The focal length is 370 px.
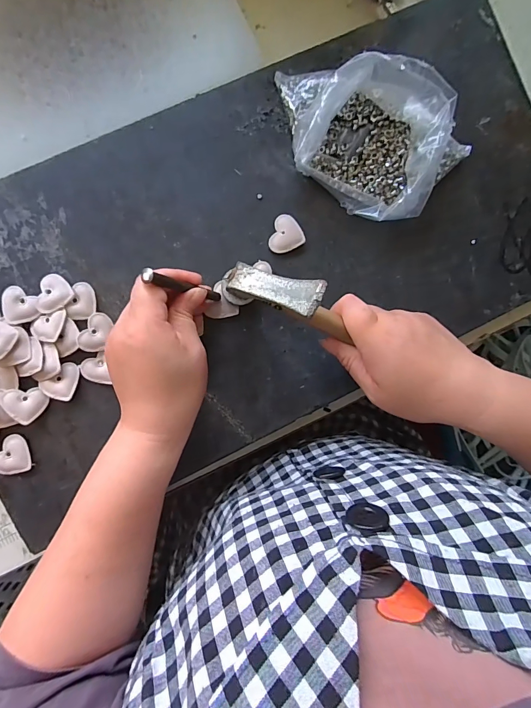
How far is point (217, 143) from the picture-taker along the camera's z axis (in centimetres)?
32.5

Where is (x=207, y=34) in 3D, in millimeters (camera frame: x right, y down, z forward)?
(-51, -283, 325)

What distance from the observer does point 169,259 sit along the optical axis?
0.322m

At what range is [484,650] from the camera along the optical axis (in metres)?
0.158

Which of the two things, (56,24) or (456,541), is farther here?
(56,24)

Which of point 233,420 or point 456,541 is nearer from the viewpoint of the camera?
point 456,541

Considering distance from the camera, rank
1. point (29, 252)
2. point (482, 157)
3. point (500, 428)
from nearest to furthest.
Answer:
1. point (500, 428)
2. point (29, 252)
3. point (482, 157)

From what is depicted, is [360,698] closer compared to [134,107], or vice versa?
[360,698]

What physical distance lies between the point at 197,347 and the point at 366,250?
18.5cm

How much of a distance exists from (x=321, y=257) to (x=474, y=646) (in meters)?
0.282

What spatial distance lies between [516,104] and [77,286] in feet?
1.436

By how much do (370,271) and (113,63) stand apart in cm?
29.1

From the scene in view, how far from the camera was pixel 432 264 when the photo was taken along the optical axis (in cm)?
34.3

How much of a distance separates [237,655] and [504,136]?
0.455 meters

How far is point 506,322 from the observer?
38.0 centimetres

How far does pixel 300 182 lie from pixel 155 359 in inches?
8.28

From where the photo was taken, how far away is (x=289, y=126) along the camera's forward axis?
32.8 cm

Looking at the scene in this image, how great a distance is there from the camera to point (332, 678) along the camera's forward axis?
0.155 m

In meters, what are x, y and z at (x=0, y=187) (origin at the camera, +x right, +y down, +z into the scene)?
(-0.224, -0.140, 0.309)

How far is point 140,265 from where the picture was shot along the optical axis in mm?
319

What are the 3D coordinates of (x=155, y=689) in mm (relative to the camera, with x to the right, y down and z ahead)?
(-56, 169, 185)

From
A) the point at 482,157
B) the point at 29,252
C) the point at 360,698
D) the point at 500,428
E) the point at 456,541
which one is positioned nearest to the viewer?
the point at 360,698

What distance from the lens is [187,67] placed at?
0.322 meters
